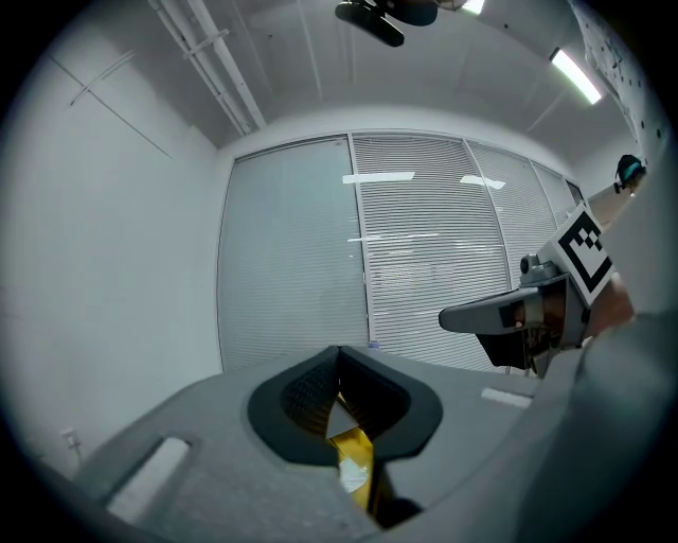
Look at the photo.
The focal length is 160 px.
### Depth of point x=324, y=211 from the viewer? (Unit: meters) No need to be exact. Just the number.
1.06

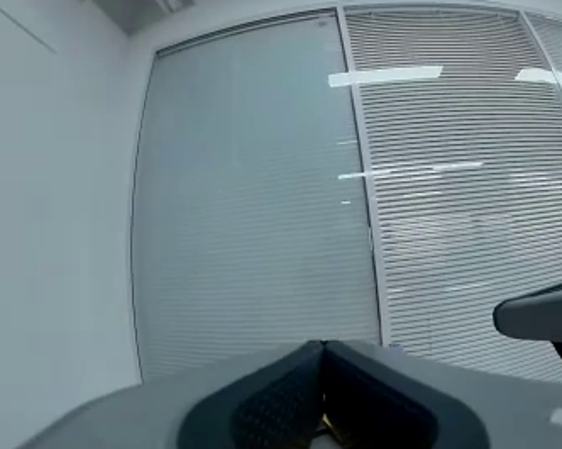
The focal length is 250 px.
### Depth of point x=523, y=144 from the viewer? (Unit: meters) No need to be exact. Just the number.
0.80

